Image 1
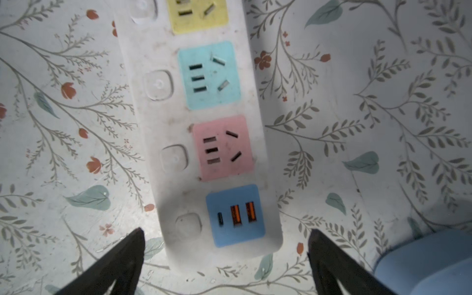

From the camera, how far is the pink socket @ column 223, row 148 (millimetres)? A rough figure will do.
104 millimeters

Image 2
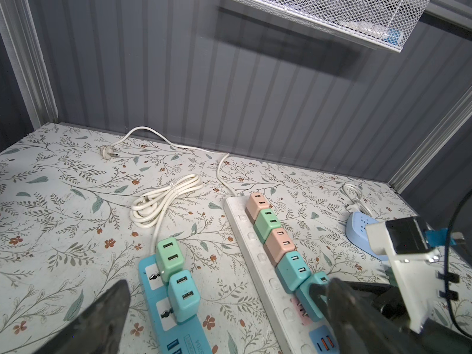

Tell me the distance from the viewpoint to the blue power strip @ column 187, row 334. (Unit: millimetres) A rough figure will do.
235 millimeters

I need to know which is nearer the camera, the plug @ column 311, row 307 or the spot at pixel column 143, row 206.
the plug @ column 311, row 307

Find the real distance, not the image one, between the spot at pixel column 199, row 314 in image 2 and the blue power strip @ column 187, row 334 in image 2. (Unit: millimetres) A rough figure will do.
47 millimeters

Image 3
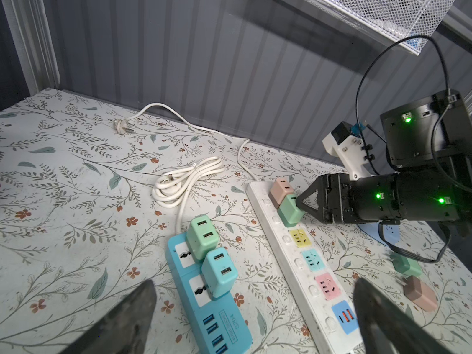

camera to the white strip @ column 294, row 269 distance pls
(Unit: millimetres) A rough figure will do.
307 millimeters

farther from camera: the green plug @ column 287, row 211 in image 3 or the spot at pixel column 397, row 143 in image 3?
the green plug @ column 287, row 211 in image 3

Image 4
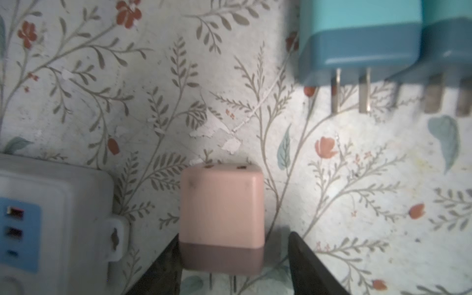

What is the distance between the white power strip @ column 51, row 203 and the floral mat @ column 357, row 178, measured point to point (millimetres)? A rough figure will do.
159 millimeters

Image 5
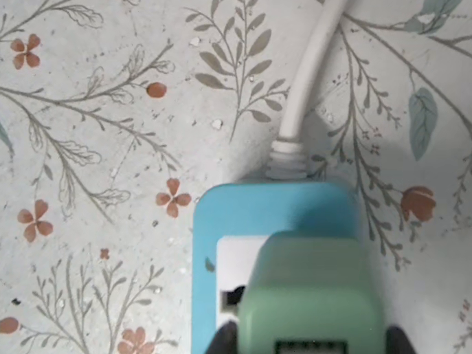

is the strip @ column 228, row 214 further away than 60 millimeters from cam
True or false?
true

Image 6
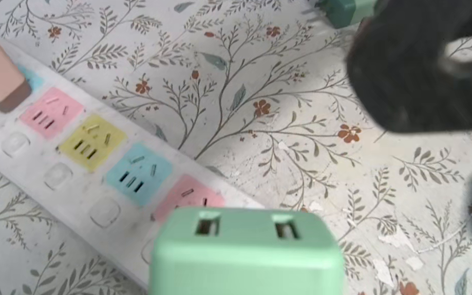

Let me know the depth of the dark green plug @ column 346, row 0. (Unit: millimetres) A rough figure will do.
328 millimeters

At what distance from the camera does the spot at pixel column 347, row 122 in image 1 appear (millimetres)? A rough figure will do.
138 millimeters

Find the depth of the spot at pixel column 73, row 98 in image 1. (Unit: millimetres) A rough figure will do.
126 millimeters

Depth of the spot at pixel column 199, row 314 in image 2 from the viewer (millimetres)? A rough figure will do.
281 millimeters

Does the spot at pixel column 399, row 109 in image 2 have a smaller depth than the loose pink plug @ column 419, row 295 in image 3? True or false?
false

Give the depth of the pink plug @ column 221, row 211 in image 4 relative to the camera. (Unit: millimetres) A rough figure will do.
75 millimeters

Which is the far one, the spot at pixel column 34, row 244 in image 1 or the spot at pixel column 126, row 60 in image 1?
the spot at pixel column 34, row 244 in image 1

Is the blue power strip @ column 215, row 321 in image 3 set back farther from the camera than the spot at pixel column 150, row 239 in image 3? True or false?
false

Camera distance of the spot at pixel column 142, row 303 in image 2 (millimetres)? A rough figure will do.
272 millimeters

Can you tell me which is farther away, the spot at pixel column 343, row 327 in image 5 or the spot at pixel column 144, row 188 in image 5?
the spot at pixel column 144, row 188 in image 5

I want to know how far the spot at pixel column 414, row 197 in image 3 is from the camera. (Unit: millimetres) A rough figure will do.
202 millimeters

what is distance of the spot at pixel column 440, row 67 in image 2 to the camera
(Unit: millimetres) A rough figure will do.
576 millimeters

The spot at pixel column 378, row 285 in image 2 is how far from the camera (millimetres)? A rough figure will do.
240 millimeters

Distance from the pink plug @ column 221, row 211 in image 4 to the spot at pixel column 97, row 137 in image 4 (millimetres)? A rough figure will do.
98 millimeters

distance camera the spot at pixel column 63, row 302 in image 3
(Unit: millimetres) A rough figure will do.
239 millimeters

